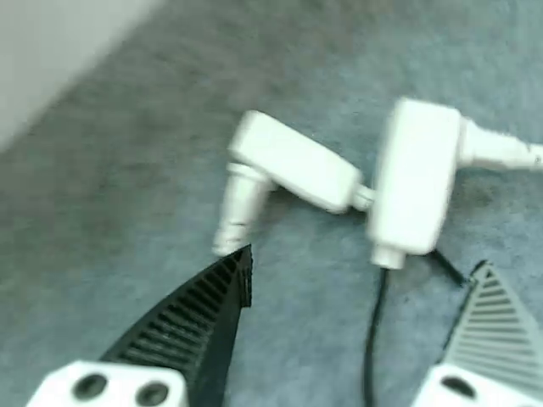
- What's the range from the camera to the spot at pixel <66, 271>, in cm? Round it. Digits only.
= 21
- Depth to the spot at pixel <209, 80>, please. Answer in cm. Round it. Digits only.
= 20
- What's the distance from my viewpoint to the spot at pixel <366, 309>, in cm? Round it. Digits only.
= 16
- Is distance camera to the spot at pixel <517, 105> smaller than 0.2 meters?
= yes
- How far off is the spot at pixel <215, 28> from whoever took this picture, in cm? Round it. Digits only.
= 20
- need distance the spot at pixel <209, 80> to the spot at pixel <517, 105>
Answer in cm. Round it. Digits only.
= 14
